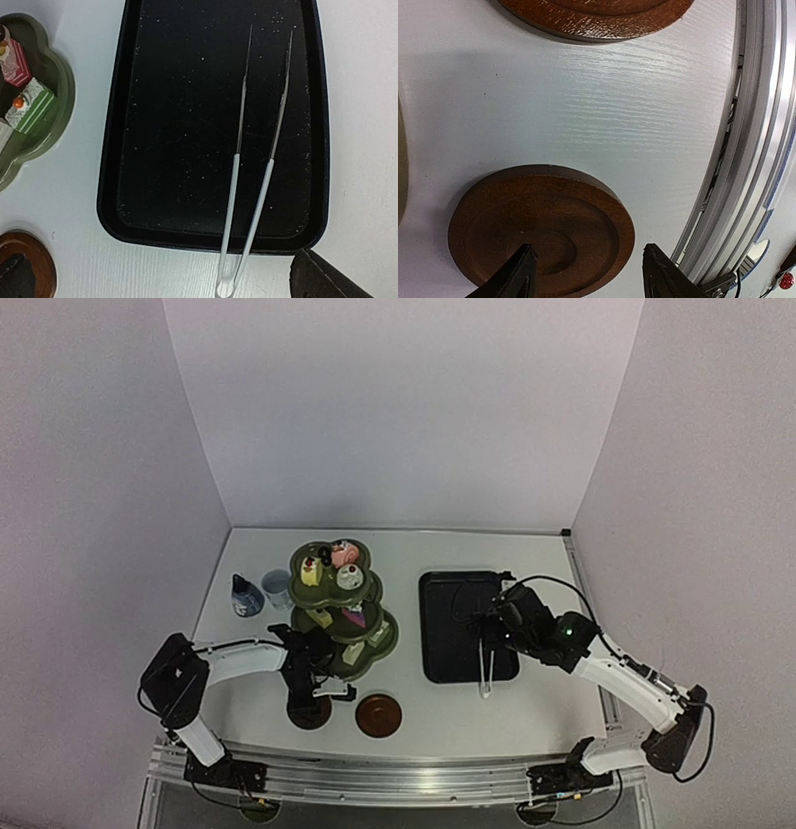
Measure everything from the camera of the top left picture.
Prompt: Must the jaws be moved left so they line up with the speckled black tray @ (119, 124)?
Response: yes

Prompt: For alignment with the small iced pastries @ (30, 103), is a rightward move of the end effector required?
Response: no

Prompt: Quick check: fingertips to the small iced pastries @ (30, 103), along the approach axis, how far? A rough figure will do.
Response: 0.26 m

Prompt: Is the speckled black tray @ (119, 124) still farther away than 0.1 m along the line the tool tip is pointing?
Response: yes

